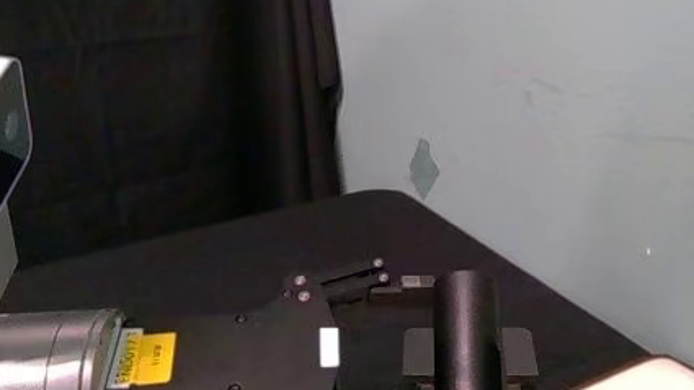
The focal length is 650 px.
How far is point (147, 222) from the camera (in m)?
0.881
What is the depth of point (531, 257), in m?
0.603
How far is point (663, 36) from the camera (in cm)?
43.1
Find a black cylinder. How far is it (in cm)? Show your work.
Pixel: (466, 341)
Edges: (435, 376), (502, 376)
Span in pixels = 502 - 435 = 67 px
Real span ≈ 1.6 cm
Distance = focal length · real span / span in pixels = 650 · 1.6 / 67 = 15.5 cm
